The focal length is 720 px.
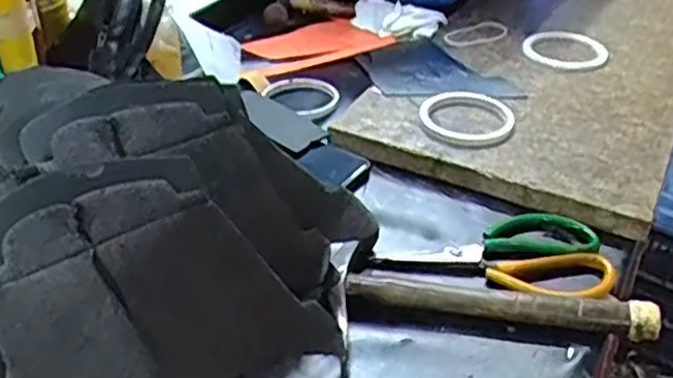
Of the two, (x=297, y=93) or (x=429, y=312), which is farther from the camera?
(x=297, y=93)

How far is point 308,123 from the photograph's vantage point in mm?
732

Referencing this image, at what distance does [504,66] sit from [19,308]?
1.930 ft

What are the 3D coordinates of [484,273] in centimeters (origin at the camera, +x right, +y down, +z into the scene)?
(11.5, 6.6, 56.3)

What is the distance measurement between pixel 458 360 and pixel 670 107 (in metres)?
0.39

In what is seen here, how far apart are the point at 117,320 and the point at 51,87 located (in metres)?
0.17

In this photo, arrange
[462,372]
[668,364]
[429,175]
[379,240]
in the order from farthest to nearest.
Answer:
1. [668,364]
2. [429,175]
3. [379,240]
4. [462,372]

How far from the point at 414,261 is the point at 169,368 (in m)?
0.22

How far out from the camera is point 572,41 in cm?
84.1

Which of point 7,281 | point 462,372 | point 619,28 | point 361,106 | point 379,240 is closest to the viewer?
point 7,281

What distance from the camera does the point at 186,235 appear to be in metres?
0.42

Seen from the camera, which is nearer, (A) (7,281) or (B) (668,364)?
(A) (7,281)

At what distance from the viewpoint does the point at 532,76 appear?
78.3 centimetres

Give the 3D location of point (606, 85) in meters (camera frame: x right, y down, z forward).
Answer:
(0.287, -0.110, 0.767)

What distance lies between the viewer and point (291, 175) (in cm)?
49.9

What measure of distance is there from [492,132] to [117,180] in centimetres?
39.9

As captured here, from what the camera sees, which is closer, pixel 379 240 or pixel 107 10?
pixel 379 240

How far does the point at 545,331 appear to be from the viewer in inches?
20.03

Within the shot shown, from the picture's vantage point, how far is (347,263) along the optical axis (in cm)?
54.4

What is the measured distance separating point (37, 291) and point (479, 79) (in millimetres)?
529

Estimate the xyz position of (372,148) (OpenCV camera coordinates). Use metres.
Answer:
(0.034, -0.039, 0.689)

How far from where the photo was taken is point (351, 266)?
55.5 cm

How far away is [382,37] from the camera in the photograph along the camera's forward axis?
913mm
